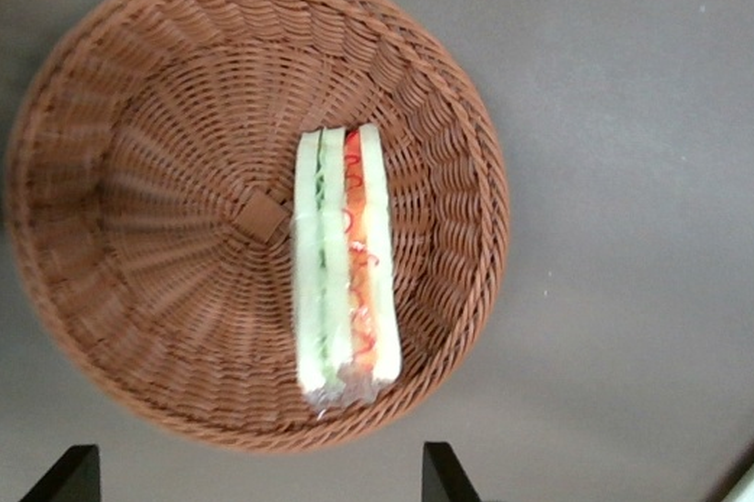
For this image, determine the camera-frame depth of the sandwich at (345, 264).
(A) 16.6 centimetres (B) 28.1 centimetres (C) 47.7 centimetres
B

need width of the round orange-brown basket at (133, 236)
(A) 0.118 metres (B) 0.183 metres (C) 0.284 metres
C

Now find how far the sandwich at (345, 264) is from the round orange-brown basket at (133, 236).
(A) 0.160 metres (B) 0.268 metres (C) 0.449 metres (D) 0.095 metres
A

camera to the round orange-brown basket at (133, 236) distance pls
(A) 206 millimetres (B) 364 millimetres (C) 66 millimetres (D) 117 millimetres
B

